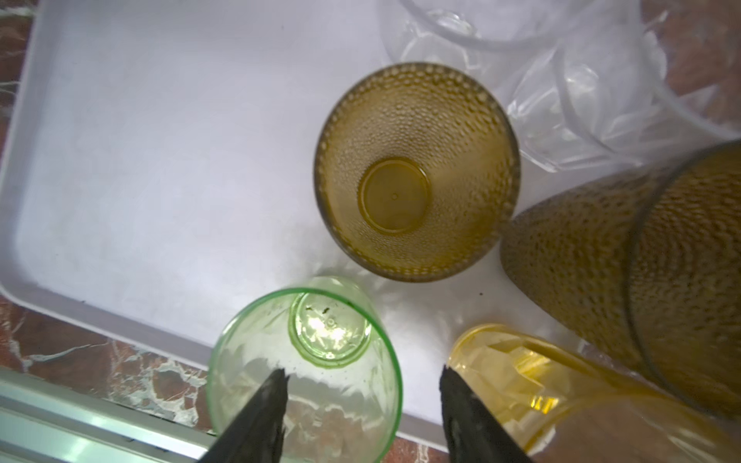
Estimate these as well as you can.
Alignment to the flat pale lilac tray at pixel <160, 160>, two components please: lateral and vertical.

Left by 5 in, up by 2 in

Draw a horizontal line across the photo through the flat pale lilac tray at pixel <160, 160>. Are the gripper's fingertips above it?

No

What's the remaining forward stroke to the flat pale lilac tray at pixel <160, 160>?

5 in

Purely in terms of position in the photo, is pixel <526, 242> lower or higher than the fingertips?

Higher

